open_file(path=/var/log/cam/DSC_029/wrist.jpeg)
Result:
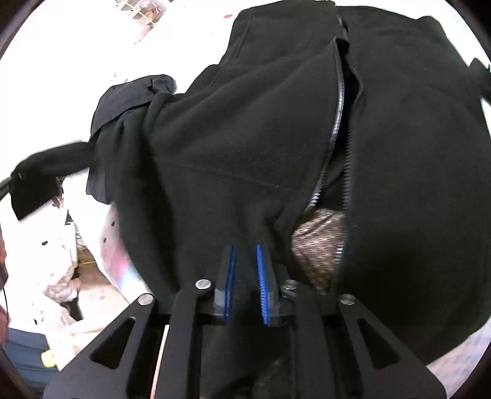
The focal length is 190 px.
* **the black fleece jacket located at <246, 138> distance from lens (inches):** 6.3
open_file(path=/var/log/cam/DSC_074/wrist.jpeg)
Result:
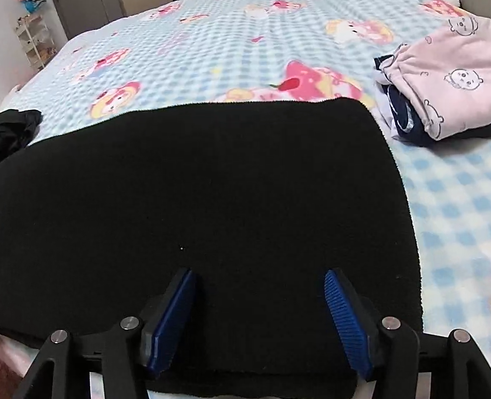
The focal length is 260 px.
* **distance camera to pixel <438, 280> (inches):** 5.3
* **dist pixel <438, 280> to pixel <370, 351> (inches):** 4.8
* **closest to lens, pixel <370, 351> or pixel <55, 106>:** pixel <370, 351>
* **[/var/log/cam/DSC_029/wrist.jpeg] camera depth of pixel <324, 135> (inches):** 5.2
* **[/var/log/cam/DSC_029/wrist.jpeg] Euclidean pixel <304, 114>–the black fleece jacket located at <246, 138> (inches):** 2.2
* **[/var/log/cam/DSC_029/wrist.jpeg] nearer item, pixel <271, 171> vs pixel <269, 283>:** pixel <269, 283>
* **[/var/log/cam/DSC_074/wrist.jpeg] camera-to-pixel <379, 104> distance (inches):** 10.1
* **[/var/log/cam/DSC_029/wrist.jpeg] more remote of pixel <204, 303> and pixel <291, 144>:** pixel <291, 144>
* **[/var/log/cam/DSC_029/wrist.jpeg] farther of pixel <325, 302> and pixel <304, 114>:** pixel <304, 114>
